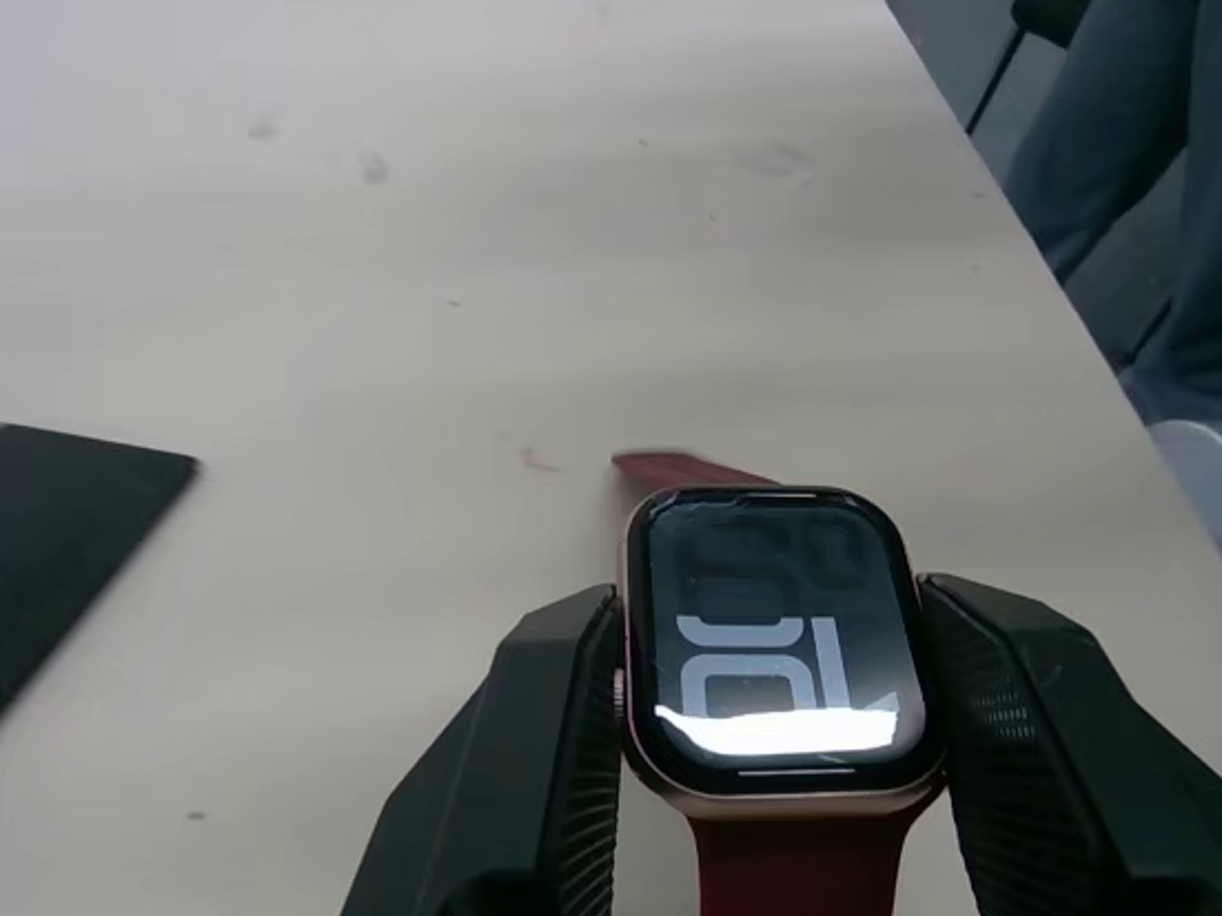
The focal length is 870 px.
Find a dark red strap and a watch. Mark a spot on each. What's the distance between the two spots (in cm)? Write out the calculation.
Dark red strap: pixel (795, 894), depth ≈ 8.5 cm
Watch: pixel (781, 713), depth ≈ 8.7 cm
Offset in the image plane ≈ 1.8 cm
Depth offset = 8.7 - 8.5 = 0.2 cm
Distance = √(offset in the image plane² + depth offset²) = √(1.8² + 0.2²) = 1.8 cm
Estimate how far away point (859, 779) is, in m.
0.083
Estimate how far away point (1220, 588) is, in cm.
18.6
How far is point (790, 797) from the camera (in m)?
0.083
